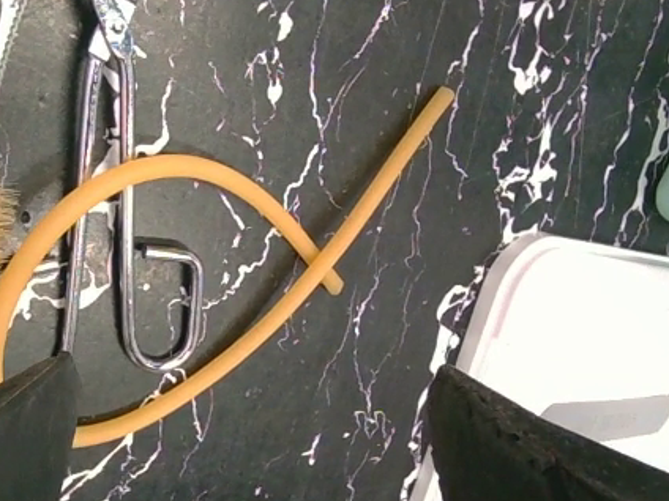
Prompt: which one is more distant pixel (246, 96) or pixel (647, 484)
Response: pixel (246, 96)

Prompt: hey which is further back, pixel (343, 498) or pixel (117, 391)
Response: pixel (343, 498)

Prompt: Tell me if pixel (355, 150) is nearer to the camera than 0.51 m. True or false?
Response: true

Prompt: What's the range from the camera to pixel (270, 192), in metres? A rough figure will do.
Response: 0.25 m

